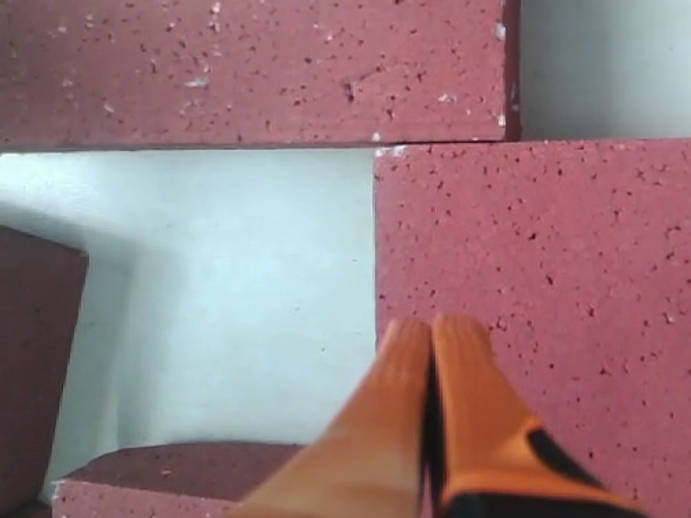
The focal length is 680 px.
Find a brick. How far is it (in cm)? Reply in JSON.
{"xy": [676, 294], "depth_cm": 19.4}
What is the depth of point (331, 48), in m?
0.219
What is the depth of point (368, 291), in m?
0.271
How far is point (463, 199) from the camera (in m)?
0.209
